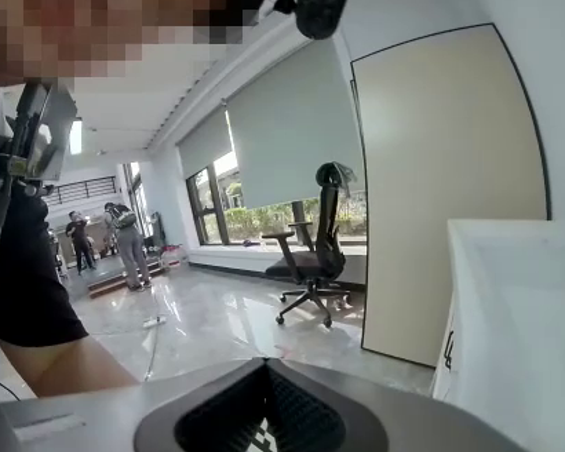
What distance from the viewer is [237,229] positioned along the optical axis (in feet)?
11.89

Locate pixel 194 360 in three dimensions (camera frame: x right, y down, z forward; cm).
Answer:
(-67.4, 102.9, 131.5)

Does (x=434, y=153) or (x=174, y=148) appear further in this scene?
(x=174, y=148)

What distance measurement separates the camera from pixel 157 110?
122.91 inches

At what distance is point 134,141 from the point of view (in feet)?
12.71

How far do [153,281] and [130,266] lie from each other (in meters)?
0.57

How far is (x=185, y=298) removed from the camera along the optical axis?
8.445 ft

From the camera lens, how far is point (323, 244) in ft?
5.18

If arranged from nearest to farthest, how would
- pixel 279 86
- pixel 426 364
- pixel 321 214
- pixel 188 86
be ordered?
pixel 426 364 → pixel 321 214 → pixel 279 86 → pixel 188 86

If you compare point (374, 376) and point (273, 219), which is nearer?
point (374, 376)

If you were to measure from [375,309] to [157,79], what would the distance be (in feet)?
11.76

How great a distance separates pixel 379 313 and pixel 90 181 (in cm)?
705.4

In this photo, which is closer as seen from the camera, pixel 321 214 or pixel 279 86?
pixel 321 214

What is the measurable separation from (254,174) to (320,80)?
139.8cm

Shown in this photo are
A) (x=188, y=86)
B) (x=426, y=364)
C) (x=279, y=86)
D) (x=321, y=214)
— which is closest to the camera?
(x=426, y=364)

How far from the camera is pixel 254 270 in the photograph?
3005 mm

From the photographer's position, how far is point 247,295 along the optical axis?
2400 millimetres

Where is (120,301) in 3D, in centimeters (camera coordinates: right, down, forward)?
(-269.5, 118.7, 272.7)

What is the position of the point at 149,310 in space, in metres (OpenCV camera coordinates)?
(-1.768, 1.093, 2.291)

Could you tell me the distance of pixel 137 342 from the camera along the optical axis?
158.2cm

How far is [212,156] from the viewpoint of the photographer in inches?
132.18

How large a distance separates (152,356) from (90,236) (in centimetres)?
516.8

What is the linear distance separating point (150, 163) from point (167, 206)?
4.236 ft
